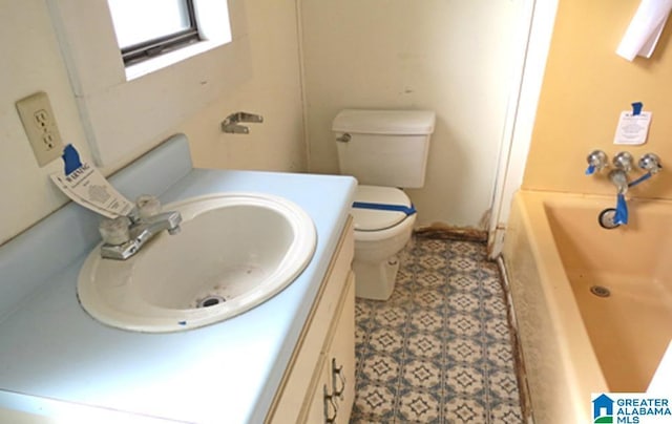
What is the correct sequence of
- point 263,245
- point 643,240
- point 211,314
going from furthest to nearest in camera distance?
point 643,240, point 263,245, point 211,314

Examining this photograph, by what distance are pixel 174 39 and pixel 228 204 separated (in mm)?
551

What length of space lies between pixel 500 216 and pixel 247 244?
1458mm

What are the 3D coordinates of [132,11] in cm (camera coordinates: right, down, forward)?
(-51, -51, 118)

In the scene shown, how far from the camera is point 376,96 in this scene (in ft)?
7.30

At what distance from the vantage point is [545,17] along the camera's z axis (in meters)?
1.75

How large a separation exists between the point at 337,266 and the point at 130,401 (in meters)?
0.54

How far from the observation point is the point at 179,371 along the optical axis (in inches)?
25.2

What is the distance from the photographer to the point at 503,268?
7.20 ft

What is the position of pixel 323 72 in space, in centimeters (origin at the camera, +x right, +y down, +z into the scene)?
(-6, -66, 222)

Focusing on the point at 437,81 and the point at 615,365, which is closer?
the point at 615,365

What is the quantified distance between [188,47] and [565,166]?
153 centimetres

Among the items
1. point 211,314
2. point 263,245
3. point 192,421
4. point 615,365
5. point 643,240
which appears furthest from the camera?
point 643,240

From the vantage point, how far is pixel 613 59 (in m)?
1.71

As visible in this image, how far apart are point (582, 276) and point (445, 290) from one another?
22.5 inches

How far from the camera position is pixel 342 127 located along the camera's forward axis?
2.12 metres

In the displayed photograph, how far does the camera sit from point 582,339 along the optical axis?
122cm

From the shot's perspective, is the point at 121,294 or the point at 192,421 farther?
the point at 121,294

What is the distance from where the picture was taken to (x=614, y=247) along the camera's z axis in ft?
6.40

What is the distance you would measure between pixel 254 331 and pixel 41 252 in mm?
421

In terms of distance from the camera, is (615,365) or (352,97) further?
(352,97)

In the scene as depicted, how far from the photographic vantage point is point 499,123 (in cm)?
215

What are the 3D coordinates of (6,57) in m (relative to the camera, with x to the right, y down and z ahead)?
(-0.53, -0.25, 0.75)
